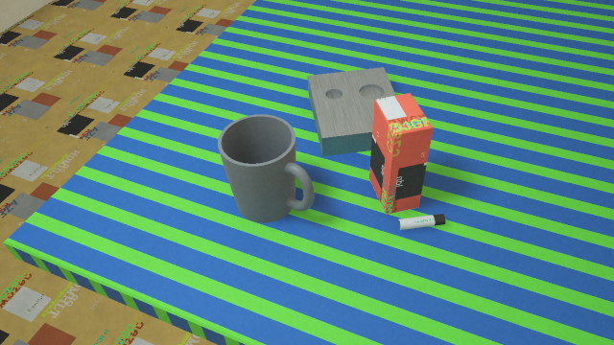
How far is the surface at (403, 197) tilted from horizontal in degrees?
90
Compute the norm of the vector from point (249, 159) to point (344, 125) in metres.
0.115
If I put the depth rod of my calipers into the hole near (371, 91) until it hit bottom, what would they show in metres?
0.004
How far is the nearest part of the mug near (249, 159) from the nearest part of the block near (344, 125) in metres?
0.054
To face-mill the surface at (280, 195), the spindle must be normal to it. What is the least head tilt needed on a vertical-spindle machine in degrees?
86
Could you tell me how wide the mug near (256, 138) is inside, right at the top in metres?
0.064
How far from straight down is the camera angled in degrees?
44
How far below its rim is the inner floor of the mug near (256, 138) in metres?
0.080
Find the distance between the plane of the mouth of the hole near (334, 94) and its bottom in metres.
0.005
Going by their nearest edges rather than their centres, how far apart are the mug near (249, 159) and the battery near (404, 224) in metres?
0.085
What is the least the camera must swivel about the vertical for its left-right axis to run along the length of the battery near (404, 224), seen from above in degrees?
7
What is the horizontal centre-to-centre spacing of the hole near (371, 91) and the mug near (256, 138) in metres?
0.186
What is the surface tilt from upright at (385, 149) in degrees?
0
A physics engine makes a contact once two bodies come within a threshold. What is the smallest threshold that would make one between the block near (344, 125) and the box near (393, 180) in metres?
0.039
